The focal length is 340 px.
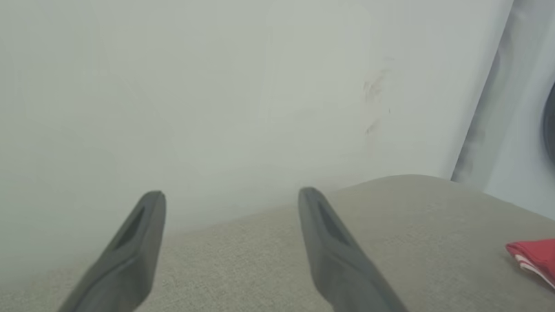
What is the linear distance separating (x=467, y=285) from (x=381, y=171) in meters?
0.547

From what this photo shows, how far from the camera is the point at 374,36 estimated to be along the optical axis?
665mm

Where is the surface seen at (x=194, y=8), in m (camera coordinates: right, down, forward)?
(-0.106, -0.189, 0.433)

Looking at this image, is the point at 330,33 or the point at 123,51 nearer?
the point at 123,51

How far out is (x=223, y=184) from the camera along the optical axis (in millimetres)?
552

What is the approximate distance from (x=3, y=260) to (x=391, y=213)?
47.5 centimetres

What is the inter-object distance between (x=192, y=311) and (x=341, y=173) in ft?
1.815

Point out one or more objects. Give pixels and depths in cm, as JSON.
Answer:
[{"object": "pale wall", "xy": [85, 75], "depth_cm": 37.2}]

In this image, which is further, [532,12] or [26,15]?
[532,12]

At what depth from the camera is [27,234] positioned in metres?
0.379

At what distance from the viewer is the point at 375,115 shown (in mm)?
746

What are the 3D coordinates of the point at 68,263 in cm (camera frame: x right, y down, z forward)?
(-28.0, 14.4, 42.1)

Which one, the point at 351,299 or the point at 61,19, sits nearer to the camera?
the point at 351,299

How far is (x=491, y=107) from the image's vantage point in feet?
3.188

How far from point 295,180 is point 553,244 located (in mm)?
401

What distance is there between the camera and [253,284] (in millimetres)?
267

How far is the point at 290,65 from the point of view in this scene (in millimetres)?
564

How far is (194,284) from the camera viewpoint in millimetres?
261
